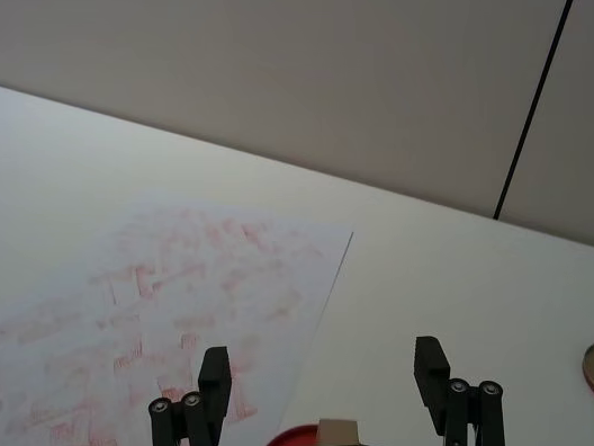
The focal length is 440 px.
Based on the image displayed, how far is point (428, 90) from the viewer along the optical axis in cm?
39.5

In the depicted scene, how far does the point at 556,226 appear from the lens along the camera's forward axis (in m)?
0.399

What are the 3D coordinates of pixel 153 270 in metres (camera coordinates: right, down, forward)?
(-0.112, 0.038, 0.349)

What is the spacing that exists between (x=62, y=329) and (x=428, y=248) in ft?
0.947

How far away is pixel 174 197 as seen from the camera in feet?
1.428

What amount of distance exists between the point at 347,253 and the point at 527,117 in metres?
0.189

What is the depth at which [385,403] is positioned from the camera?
26.1 cm

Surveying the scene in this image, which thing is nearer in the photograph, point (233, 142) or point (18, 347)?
point (18, 347)

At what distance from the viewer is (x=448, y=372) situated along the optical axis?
0.157 metres

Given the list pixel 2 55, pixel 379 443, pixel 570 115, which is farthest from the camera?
pixel 2 55

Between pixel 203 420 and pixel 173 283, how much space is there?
0.683ft

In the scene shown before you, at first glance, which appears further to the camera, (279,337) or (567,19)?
(567,19)

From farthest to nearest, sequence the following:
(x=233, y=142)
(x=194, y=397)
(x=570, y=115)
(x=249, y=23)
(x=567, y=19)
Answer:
(x=233, y=142) > (x=249, y=23) > (x=570, y=115) > (x=567, y=19) > (x=194, y=397)

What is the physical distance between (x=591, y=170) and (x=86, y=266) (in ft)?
1.375

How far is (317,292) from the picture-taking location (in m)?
0.337

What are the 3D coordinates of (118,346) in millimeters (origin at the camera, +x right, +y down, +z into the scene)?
(-117, 81, 289)

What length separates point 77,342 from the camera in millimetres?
288

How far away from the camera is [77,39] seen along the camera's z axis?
0.556 m

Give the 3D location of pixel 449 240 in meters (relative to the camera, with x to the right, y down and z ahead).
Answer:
(0.136, 0.016, 0.391)

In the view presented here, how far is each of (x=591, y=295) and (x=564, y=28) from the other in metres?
0.204

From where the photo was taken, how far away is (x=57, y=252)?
0.362 metres

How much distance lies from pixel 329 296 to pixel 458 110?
0.668ft

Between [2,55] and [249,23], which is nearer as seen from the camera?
[249,23]
